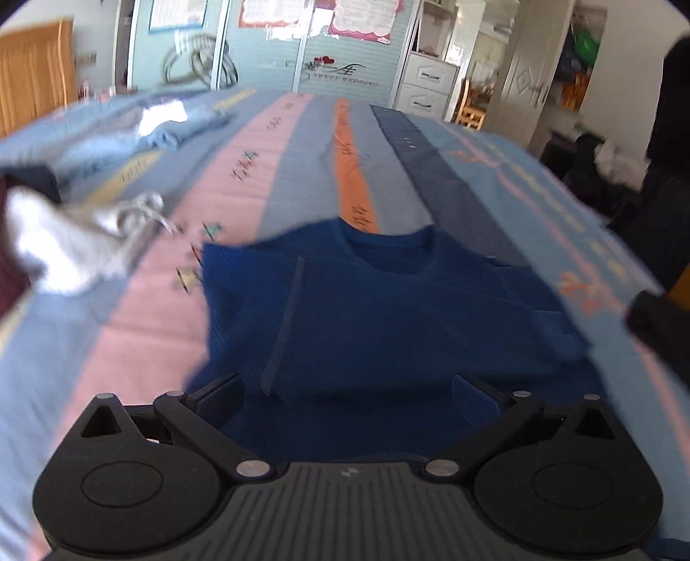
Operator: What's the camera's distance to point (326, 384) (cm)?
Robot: roughly 22.8 cm
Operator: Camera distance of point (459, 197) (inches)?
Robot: roughly 23.7 in
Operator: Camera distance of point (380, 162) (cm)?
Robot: roughly 65.1 cm
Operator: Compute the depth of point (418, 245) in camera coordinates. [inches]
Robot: roughly 16.2 in
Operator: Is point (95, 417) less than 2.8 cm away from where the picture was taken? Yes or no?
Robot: no
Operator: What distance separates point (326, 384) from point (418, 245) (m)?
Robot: roughly 0.250 m
